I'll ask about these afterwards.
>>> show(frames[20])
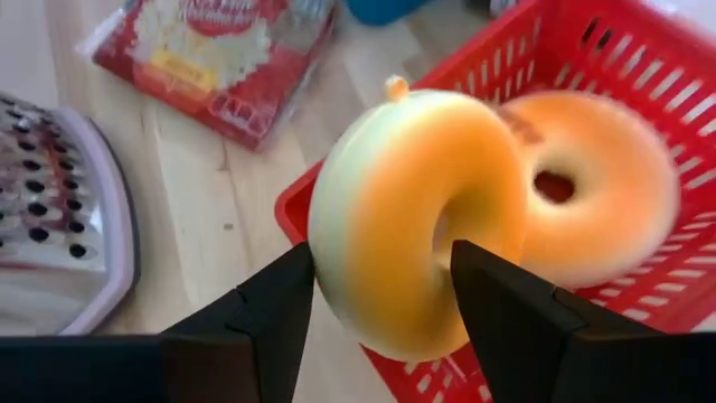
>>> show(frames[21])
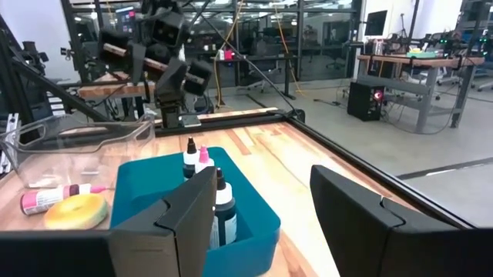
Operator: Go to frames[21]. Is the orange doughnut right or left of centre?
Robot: left
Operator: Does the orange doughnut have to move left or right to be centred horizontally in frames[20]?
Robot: left
